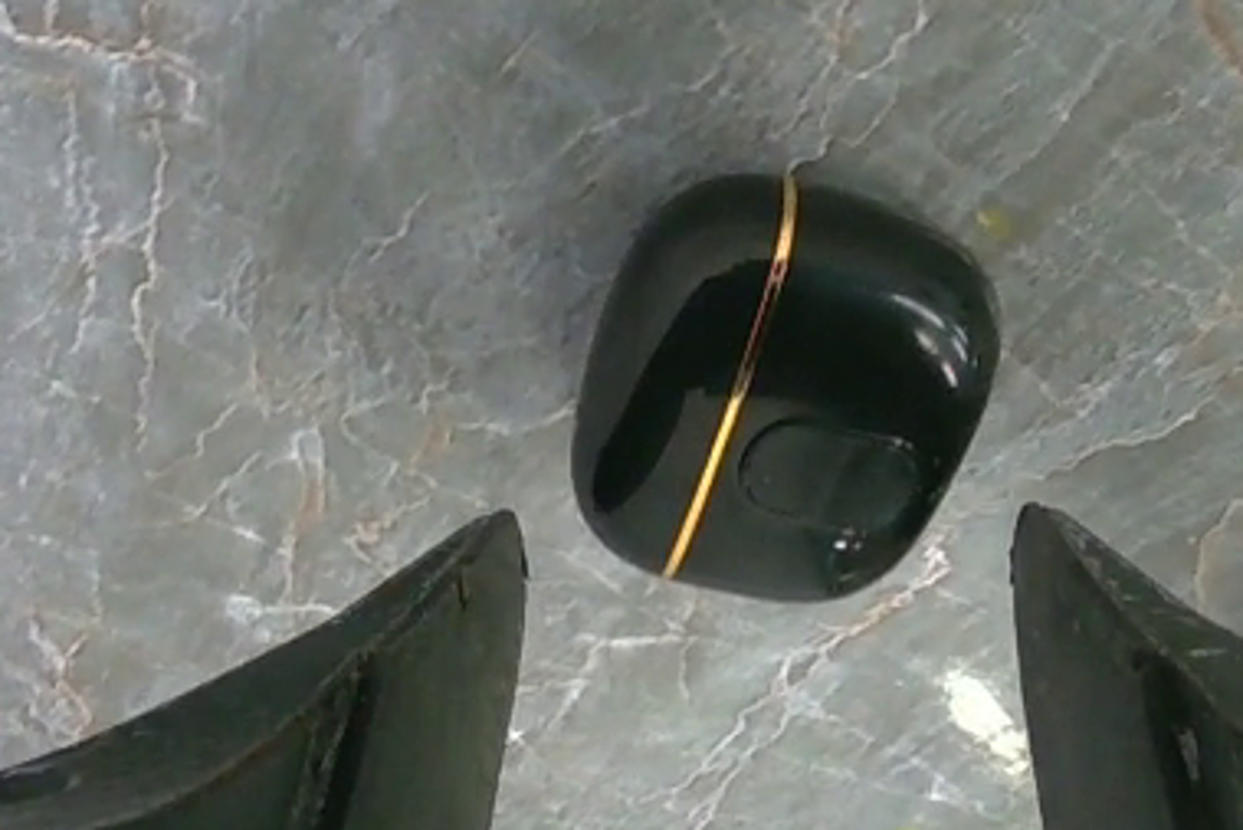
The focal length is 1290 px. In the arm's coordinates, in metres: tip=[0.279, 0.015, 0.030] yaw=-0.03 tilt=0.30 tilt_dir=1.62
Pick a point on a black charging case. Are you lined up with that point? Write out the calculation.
Black charging case: pixel (788, 369)
Going straight down, the gripper lands at: (769, 533)
Gap right in the image ≈ 0.002 m
Gap up in the image ≈ 0.022 m
Image right, in the arm's axes = (cos(yaw), sin(yaw)) = (cos(-0.03), sin(-0.03)) = (1.000, -0.030)
Image up, in the arm's axes = (-sin(yaw), cos(yaw)) = (0.030, 1.000)
Move = gap right × image right + gap up × image up = 0.002 × (1.000, -0.030) + 0.022 × (0.030, 1.000) = (0.003, 0.022) m
New position = tip + move = (0.279, 0.015) + (0.003, 0.022) = (0.282, 0.037) m
Length of the move = √(0.003² + 0.022²) = 0.022 m
Lined up (within 0.02 m)? 0.022 ≥ 0.02, so no
